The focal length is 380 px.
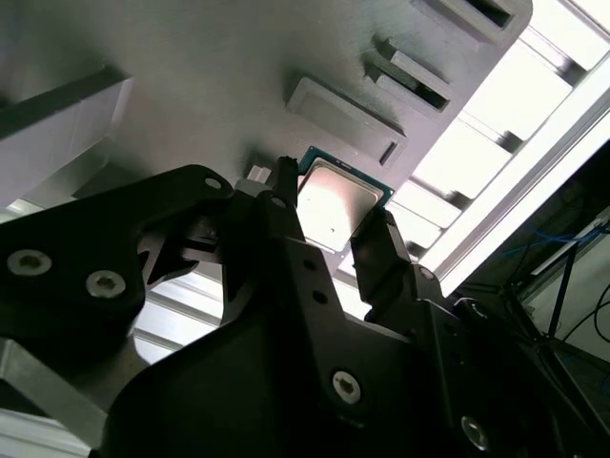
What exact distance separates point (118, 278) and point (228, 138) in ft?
0.43

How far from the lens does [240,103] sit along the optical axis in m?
0.18

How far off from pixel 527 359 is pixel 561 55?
0.497 ft

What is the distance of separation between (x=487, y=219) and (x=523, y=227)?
1.18 m

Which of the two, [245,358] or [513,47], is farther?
[513,47]

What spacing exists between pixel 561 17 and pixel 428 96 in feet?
0.23

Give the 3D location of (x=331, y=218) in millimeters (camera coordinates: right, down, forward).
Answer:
(11, -3, 157)

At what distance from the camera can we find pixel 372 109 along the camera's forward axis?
180 millimetres

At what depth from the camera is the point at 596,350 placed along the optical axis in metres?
1.36

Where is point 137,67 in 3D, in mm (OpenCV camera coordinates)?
(-76, -73, 171)

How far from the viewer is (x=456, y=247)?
0.763 feet

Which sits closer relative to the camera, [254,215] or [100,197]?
[100,197]

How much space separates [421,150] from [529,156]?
0.202 ft

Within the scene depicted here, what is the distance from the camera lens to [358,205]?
15.2 centimetres

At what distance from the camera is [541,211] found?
1.20 metres

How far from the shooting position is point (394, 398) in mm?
71

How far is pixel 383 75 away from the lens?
153 mm

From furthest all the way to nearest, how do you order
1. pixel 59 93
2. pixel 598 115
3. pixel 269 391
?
pixel 598 115 > pixel 59 93 > pixel 269 391

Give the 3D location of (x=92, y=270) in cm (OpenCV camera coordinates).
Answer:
(-3.9, 0.8, 6.8)

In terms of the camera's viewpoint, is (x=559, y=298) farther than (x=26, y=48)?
Yes

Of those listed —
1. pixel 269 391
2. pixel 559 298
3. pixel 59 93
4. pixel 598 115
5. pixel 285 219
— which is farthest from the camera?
pixel 559 298

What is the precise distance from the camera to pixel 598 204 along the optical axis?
41.33 inches

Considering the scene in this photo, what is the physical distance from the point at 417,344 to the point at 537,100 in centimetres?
15.9
